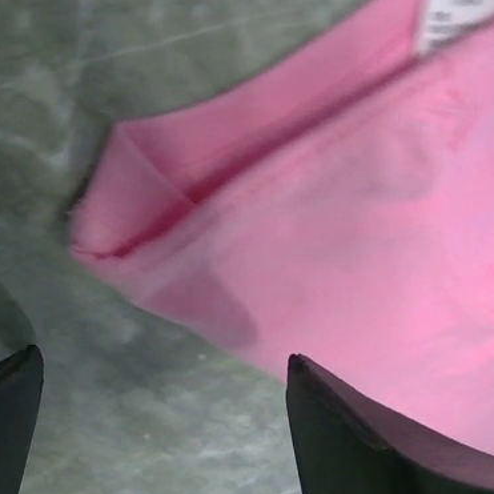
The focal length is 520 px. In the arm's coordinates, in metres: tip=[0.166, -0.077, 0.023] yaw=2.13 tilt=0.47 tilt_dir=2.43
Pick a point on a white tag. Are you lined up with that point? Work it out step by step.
White tag: at (461, 3)
Spot straight below the gripper: (137, 318)
Offset right in the image: about 0.086 m
Offset up in the image: about 0.082 m
Image right, in the arm's axes = (cos(yaw), sin(yaw)) = (cos(2.13), sin(2.13)) = (-0.531, 0.848)
Image up, in the arm's axes = (-sin(yaw), cos(yaw)) = (-0.848, -0.531)
Move = offset right * image right + offset up * image up = 0.086 * (-0.531, 0.848) + 0.082 * (-0.848, -0.531) = (-0.115, 0.029) m
New position = tip + move = (0.166, -0.077) + (-0.115, 0.029) = (0.051, -0.048) m
Length of the move = sqrt((-0.115)^2 + 0.029^2) = 0.119 m
Lined up (within 0.02 m)? 0.119 >= 0.02, so no
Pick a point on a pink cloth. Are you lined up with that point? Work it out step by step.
Pink cloth: at (390, 216)
Spot straight below the gripper: (137, 318)
Offset right in the image: about 0.083 m
Offset up in the image: about 0.023 m
Image right, in the arm's axes = (cos(yaw), sin(yaw)) = (cos(2.13), sin(2.13)) = (-0.531, 0.848)
Image up, in the arm's axes = (-sin(yaw), cos(yaw)) = (-0.848, -0.531)
Move = offset right * image right + offset up * image up = 0.083 * (-0.531, 0.848) + 0.023 * (-0.848, -0.531) = (-0.064, 0.058) m
New position = tip + move = (0.166, -0.077) + (-0.064, 0.058) = (0.102, -0.019) m
Length of the move = sqrt((-0.064)^2 + 0.058^2) = 0.086 m
Lined up (within 0.02 m)? 0.086 >= 0.02, so no
